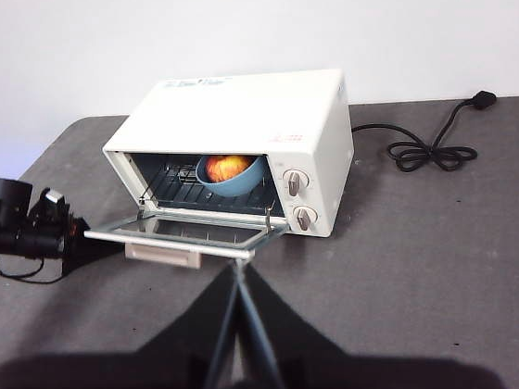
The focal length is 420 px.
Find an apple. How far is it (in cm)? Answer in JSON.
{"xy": [221, 167], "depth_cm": 63.0}
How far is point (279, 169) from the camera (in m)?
0.580
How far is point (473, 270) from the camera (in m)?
0.584
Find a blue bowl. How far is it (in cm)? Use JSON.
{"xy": [244, 182], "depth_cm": 62.6}
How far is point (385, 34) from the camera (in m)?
0.799
